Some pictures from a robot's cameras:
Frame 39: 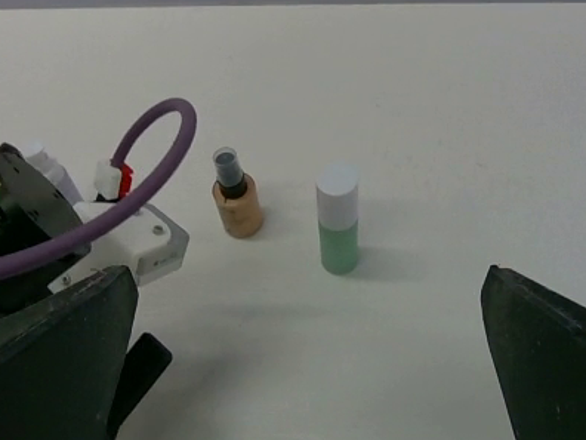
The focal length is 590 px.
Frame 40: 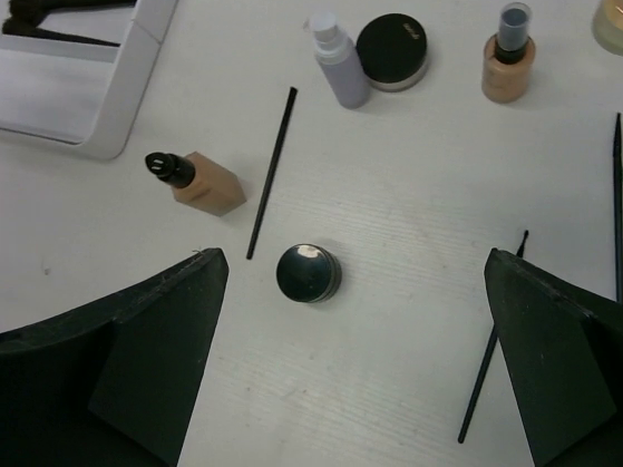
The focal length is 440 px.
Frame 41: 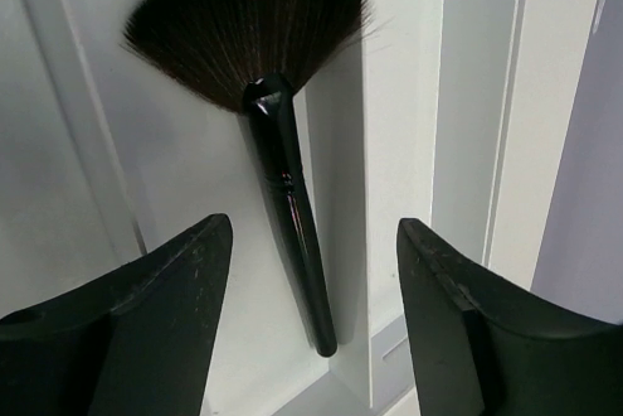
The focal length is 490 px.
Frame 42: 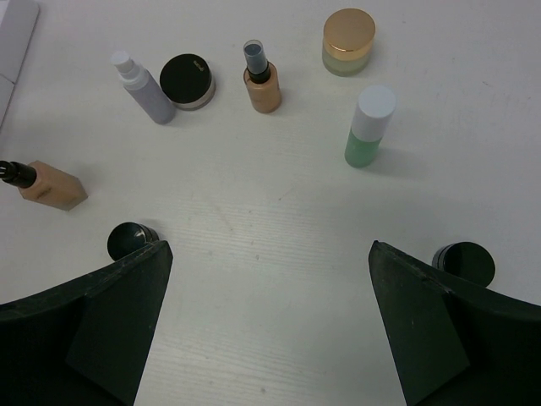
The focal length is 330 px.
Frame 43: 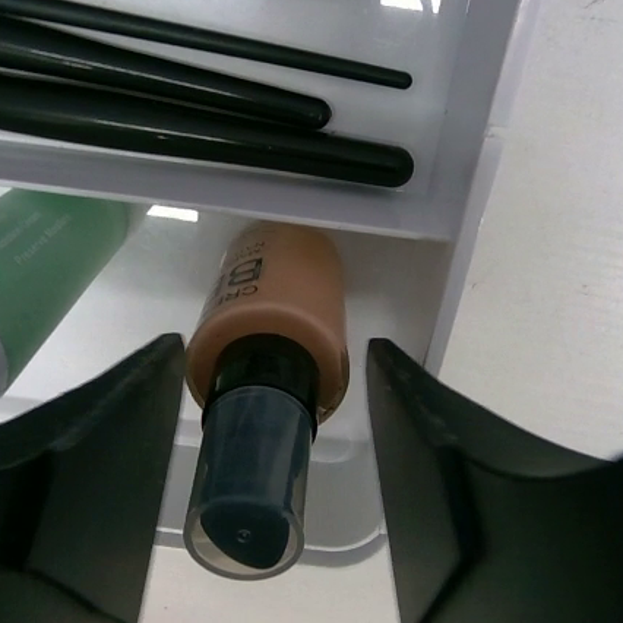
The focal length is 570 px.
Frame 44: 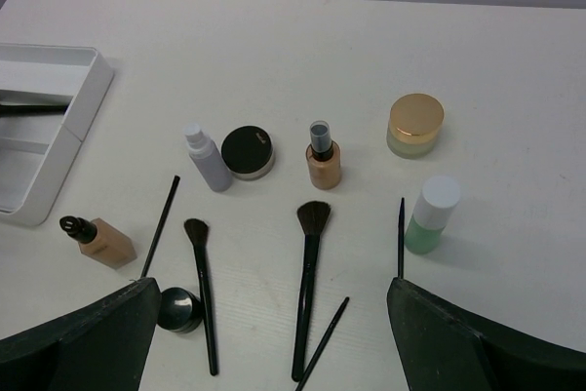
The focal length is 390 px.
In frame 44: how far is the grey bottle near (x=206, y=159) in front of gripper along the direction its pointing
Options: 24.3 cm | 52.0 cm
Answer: 24.3 cm
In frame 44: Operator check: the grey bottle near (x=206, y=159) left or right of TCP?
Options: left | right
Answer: left
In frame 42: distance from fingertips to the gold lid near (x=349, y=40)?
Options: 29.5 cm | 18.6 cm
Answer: 29.5 cm
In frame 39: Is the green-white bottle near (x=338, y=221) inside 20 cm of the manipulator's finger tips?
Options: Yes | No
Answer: No
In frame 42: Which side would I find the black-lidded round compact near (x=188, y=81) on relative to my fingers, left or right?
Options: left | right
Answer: left
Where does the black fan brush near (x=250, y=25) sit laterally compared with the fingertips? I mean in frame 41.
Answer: 1.8 cm left
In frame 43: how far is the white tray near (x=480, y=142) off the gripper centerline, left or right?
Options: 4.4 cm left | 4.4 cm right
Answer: 4.4 cm right
